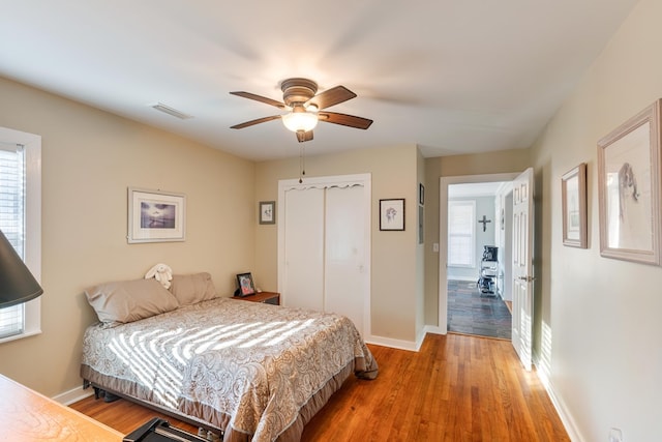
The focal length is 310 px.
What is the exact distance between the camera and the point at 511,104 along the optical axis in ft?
8.14

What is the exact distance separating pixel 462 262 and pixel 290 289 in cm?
595

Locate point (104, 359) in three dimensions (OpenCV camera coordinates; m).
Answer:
(-1.74, 1.06, 2.38)

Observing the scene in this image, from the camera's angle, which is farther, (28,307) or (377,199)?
(377,199)

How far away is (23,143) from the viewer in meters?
2.22

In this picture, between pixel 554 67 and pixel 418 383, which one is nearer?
pixel 554 67

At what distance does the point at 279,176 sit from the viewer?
176 inches

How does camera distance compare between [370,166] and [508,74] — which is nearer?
[508,74]

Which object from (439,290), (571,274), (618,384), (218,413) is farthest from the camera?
(439,290)

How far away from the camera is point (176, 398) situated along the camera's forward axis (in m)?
2.02

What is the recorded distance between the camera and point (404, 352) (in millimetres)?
3578

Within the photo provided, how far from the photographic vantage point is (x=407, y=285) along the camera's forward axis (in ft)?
12.0

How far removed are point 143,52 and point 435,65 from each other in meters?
1.75

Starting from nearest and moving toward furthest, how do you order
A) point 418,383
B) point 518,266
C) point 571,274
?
1. point 571,274
2. point 418,383
3. point 518,266

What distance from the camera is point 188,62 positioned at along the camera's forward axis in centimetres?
191

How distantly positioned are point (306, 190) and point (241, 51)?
2579 millimetres

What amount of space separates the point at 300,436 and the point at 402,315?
6.71 ft

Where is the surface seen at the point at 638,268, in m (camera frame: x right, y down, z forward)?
(1.36, 0.21, 1.37)

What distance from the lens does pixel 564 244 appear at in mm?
2359

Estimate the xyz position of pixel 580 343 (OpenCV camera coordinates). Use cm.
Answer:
(163, 80, 203)

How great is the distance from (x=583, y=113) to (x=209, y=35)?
235cm

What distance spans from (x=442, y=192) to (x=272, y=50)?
3.12m

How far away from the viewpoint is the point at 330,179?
4.11m
